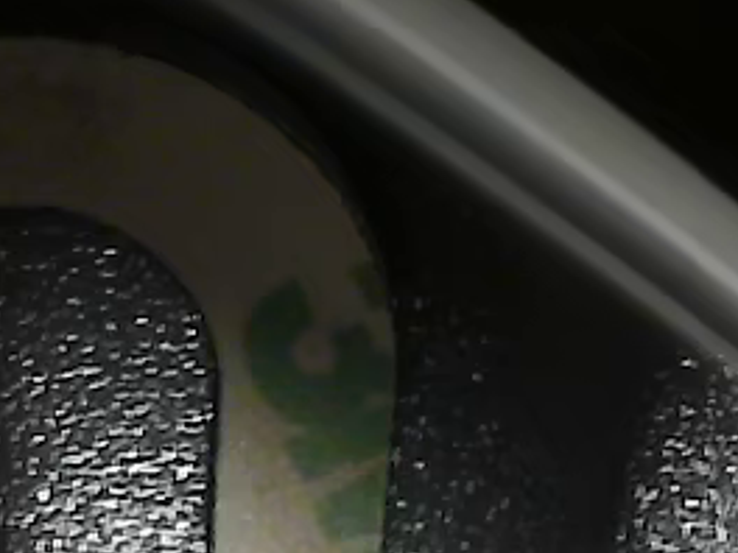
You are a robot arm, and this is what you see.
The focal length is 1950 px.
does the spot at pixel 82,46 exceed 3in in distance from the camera yes
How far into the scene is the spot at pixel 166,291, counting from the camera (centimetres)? 11.6cm
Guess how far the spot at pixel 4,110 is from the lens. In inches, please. 4.2in
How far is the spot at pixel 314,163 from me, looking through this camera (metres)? 0.111m
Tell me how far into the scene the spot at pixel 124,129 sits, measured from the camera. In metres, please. 0.108m
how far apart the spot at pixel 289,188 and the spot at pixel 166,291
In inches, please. 0.4in
